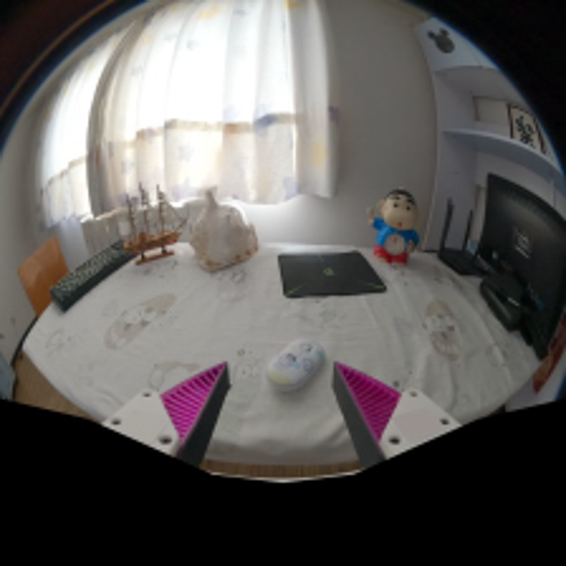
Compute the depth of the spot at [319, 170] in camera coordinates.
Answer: ~0.739 meters
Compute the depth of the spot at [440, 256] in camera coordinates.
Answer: ~0.652 meters
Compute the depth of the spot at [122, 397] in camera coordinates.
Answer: ~0.226 meters
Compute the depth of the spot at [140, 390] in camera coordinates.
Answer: ~0.248 meters
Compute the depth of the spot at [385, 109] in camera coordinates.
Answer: ~0.612 meters
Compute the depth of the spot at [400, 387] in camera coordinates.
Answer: ~0.275 meters
